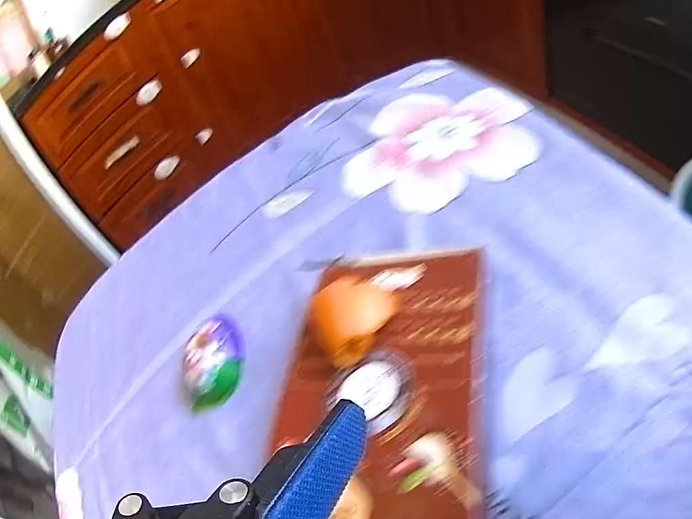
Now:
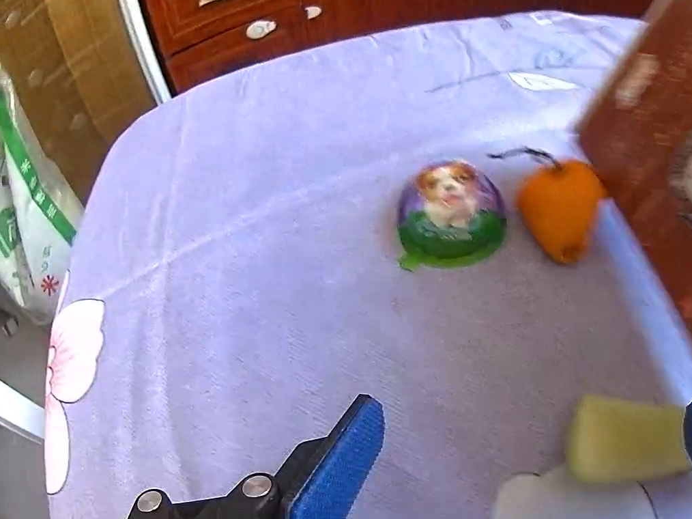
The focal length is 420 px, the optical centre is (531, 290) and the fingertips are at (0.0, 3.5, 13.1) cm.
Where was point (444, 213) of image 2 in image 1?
[193, 376]
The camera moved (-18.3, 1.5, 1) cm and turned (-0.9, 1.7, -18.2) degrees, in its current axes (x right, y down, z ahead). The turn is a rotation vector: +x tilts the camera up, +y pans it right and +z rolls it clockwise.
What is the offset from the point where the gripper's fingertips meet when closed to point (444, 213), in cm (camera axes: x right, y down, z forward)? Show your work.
Match in image 1: (193, 376)
Lens distortion: too large to triangulate
Estimated depth ≈ 17.7 cm
Right of the camera ≈ -3.8 cm
Down from the camera ≈ -3.4 cm
Offset = (right, down, depth) - fingertips = (-3.8, -3.4, 17.7) - (0.0, 3.5, 13.1) = (-3.8, -6.9, 4.6) cm
Between the fingers? no
